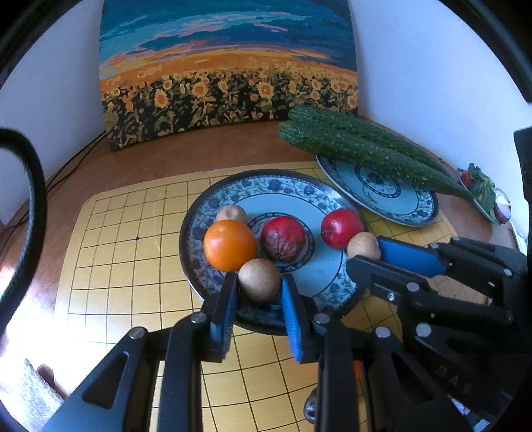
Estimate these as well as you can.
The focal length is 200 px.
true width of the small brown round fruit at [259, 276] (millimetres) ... 23
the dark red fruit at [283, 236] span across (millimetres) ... 29
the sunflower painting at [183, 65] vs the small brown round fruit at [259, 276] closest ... small brown round fruit
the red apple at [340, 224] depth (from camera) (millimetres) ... 132
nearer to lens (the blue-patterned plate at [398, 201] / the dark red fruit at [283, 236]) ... dark red fruit
